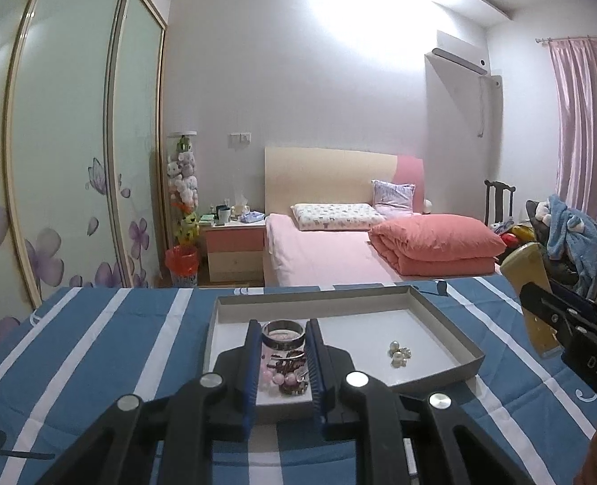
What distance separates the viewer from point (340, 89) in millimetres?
2119

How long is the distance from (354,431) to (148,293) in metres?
0.485

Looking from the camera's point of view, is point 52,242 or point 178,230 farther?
point 178,230

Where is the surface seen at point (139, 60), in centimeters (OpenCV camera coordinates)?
(-106.6, -129.5, 135.9)

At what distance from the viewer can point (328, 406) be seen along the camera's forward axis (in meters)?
0.069

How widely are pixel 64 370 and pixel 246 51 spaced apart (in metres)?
2.445

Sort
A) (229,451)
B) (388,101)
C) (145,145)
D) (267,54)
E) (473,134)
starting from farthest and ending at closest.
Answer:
(473,134), (388,101), (267,54), (145,145), (229,451)

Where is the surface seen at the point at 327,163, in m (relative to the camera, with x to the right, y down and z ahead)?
(0.241, -0.657, 2.229)

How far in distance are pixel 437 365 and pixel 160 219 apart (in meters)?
2.261

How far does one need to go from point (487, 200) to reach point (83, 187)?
3.078 metres

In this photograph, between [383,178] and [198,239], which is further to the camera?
[383,178]

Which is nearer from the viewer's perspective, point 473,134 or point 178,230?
point 178,230

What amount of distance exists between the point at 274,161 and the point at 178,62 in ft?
4.086

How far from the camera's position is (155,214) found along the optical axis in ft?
6.478

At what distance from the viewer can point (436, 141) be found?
2.391m

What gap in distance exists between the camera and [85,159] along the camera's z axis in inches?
38.72

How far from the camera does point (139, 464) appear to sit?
43 mm

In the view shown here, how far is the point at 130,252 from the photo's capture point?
1.488 meters

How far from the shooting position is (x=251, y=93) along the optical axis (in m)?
2.016

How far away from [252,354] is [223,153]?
225.4 centimetres

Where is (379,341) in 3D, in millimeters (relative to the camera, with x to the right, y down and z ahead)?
(114, 135, 353)

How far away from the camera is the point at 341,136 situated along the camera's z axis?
7.362 feet

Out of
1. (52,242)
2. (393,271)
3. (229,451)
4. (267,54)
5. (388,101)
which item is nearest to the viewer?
(229,451)
